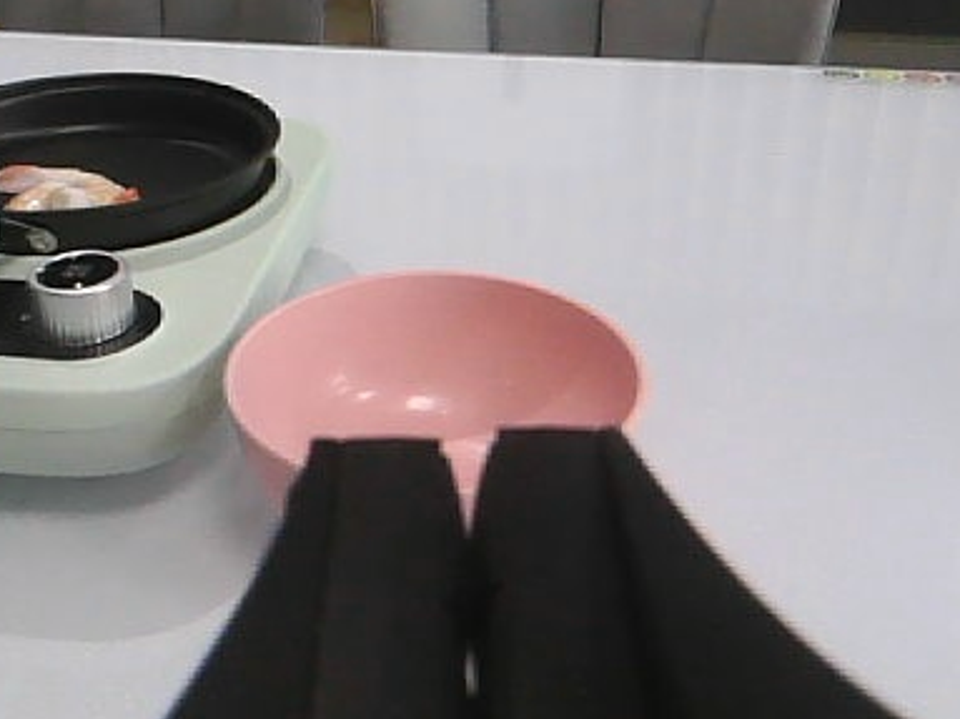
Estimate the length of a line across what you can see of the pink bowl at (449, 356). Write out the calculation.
True span ≈ 13.4 cm
Edge pixels: (226, 380), (642, 396)
Span in pixels = √((642 - 226)² + (396 - 380)²) = 416 px
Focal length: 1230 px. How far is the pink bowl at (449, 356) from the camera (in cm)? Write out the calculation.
Depth = focal length × true span / span in pixels = 1230 × 13.4 / 416 = 39.6 cm
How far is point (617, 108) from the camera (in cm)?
81.1
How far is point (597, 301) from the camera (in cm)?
56.3
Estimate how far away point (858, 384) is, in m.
0.502
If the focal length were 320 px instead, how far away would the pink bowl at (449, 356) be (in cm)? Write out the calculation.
Depth = focal length × true span / span in pixels = 320 × 13.4 / 416 = 10.3 cm
